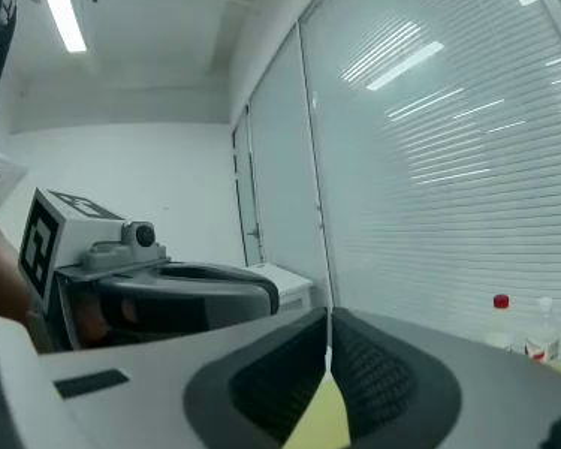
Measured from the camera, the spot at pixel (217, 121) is 296.0 centimeters away.
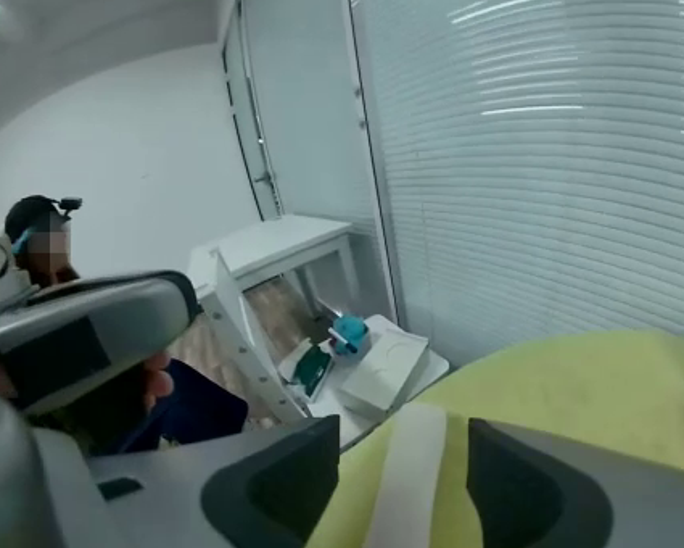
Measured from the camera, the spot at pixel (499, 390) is 22.6 centimeters away.
